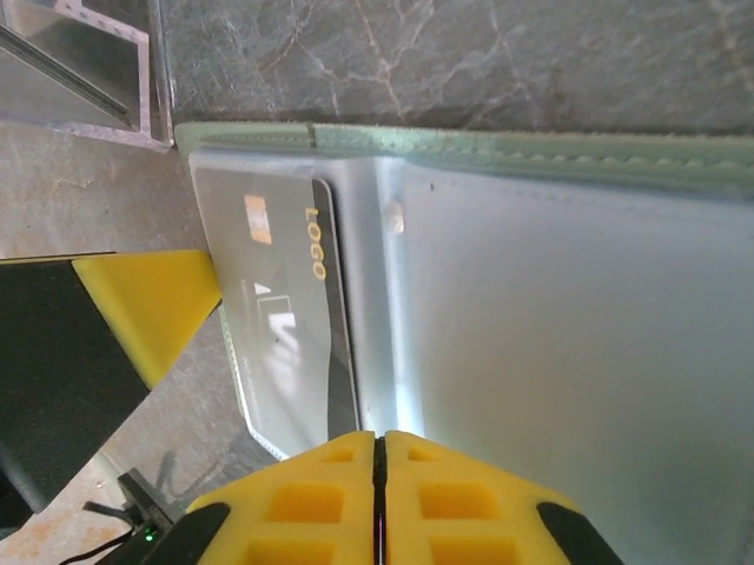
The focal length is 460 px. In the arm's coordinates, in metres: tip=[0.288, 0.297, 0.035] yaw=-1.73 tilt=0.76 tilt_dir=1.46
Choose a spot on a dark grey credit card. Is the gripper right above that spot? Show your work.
Dark grey credit card: pixel (283, 318)
Going straight down, the gripper lands at: (418, 422)
Offset right in the picture ≈ -0.039 m
Offset up in the picture ≈ 0.013 m
Picture right, in the arm's axes = (cos(yaw), sin(yaw)) = (cos(-1.73), sin(-1.73)) = (-0.159, -0.987)
Picture up, in the arm's axes = (-sin(yaw), cos(yaw)) = (0.987, -0.159)
Move = offset right × picture right + offset up × picture up = -0.039 × (-0.159, -0.987) + 0.013 × (0.987, -0.159) = (0.019, 0.036) m
New position = tip + move = (0.288, 0.297) + (0.019, 0.036) = (0.307, 0.333) m
Length of the move = √(0.019² + 0.036²) = 0.041 m
Lined up (within 0.02 m)? 0.041 ≥ 0.02, so no
